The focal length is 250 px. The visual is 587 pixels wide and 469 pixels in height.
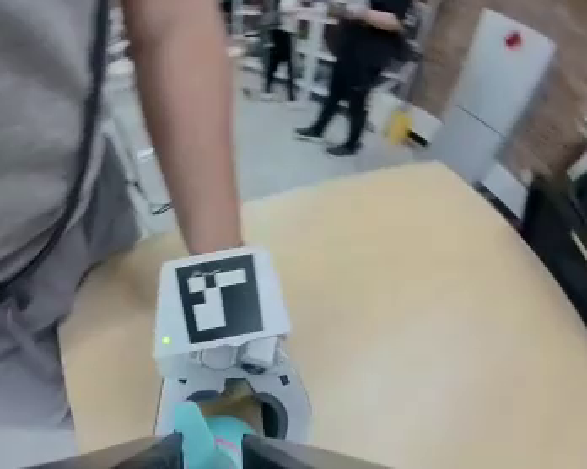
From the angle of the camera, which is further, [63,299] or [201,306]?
[63,299]

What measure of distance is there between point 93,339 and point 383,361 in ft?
1.299

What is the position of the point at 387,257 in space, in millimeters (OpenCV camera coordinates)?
(160, 34, 451)

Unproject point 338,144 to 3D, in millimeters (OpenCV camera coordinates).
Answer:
(437, -858, 2584)

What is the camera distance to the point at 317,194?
53.5cm

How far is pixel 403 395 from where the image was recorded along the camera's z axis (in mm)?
287

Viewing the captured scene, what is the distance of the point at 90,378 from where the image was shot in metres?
0.213

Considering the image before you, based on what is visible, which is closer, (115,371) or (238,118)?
(115,371)

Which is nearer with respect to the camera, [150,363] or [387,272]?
[150,363]

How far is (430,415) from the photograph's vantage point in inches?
10.83

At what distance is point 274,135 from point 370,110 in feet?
3.651

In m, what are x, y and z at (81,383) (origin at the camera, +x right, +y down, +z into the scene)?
(-0.257, 0.174, 0.204)

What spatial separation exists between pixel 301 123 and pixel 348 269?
2671mm

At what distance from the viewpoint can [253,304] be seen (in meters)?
0.162

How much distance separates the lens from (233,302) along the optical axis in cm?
15.8

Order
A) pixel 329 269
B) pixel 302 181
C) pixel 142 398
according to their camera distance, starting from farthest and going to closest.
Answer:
pixel 302 181, pixel 329 269, pixel 142 398

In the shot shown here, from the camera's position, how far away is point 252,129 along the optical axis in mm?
2583

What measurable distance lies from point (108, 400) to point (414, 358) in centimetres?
40.8

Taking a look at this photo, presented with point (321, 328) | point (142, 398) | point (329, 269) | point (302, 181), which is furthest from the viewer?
point (302, 181)

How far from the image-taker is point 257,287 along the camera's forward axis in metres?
0.166

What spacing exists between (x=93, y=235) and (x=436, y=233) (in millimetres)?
623

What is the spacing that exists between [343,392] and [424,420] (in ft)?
0.390

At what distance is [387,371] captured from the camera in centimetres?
30.6
